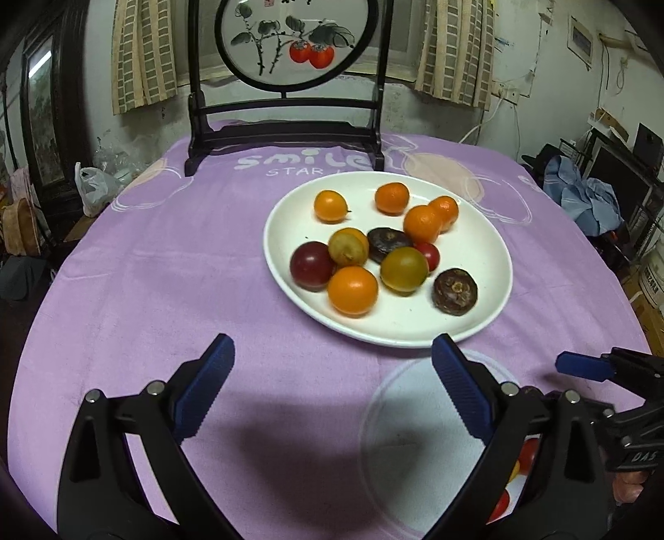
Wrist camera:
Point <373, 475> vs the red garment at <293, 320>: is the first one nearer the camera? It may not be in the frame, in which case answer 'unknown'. unknown
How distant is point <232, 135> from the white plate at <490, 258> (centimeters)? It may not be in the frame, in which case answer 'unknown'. 47.2 cm
